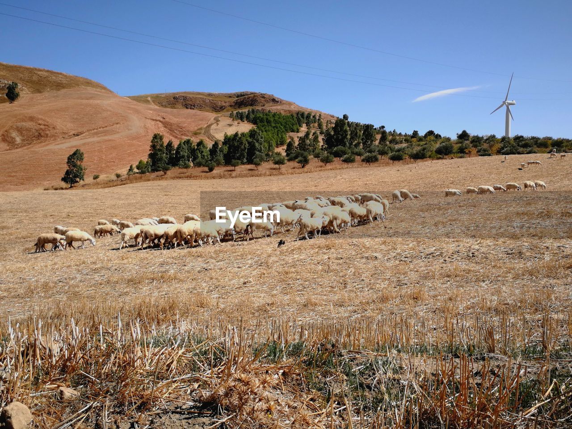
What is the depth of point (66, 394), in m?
3.686
